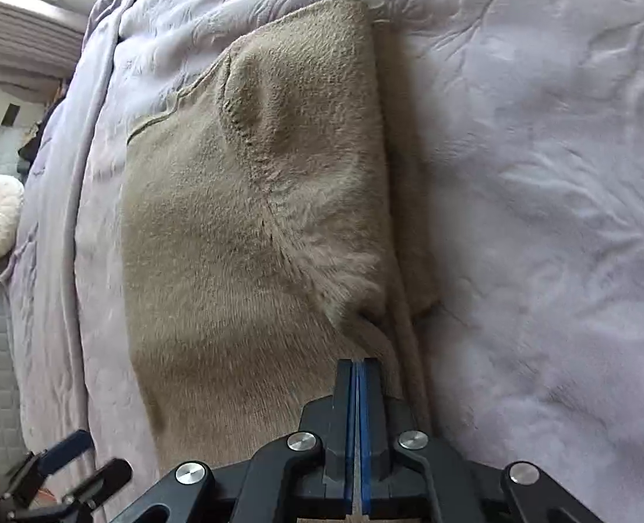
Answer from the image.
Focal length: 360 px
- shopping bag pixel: shopping bag not visible
